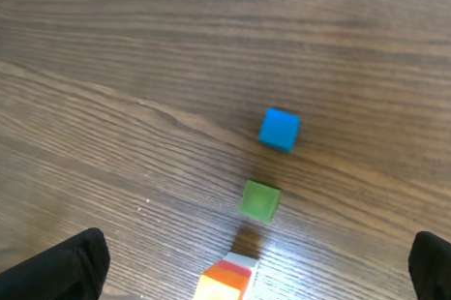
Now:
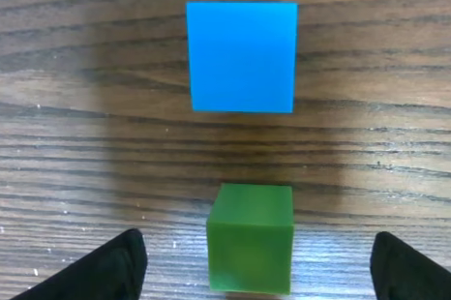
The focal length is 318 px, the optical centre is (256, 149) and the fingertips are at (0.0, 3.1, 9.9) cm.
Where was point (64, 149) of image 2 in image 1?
[193, 147]
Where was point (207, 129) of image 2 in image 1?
[255, 156]
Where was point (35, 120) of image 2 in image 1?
[189, 133]
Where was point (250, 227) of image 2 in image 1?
[262, 187]
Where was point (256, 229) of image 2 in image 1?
[264, 188]
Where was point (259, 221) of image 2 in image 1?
[266, 188]
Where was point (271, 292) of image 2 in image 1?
[261, 220]
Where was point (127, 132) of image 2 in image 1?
[223, 148]
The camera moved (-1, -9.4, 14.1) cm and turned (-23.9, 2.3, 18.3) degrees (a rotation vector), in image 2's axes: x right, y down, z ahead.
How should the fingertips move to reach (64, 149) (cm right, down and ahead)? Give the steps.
Same point in image 1: (193, 147)
Lens distortion: small
Corrected for the turn = (193, 147) rotated by (23.9, -2.3, -18.3) degrees = (154, 33)
Disparity in y = 33 - 149 = -116 px
Pixels from centre = 33 - 149 = -116 px
Depth = (focal length × move down - pixels from centre × move ahead) / disparity = (318 × (-9.4) - (-116) × 14.1) / (-116) = (-2989.2 - (-1635.6)) / (-116) = -1353.6 / (-116) = 11.7 cm
Right of the camera = (x - centre x) × depth / focal length = (64 - 256) × 11.7 / 318 = -7.1 cm
Down from the camera = (y - centre y) × depth / focal length = (149 - 149) × 11.7 / 318 = 0.0 cm
From the fingertips = (right, down, depth) - fingertips = (-7.1, 0.0, 11.7) - (0.0, 3.1, 9.9) = (-7.1, -3.1, 1.8) cm
Is that point where the fingertips would close? no
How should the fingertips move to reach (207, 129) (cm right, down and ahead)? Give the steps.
Same point in image 1: (255, 156)
Lens distortion: small
Corrected for the turn = (255, 156) rotated by (23.9, -2.3, -18.3) degrees = (222, 21)
Disparity in y = 21 - 129 = -108 px
Pixels from centre = 21 - 149 = -128 px
Depth = (focal length × move down - pixels from centre × move ahead) / disparity = (318 × (-9.4) - (-128) × 14.1) / (-108) = (-2989.2 - (-1804.8)) / (-108) = -1184.4 / (-108) = 11.0 cm
Right of the camera = (x - centre x) × depth / focal length = (207 - 256) × 11.0 / 318 = -1.7 cm
Down from the camera = (y - centre y) × depth / focal length = (129 - 149) × 11.0 / 318 = -0.7 cm
From the fingertips = (right, down, depth) - fingertips = (-1.7, -0.7, 11.0) - (0.0, 3.1, 9.9) = (-1.7, -3.8, 1.1) cm
Is that point where the fingertips would close? no
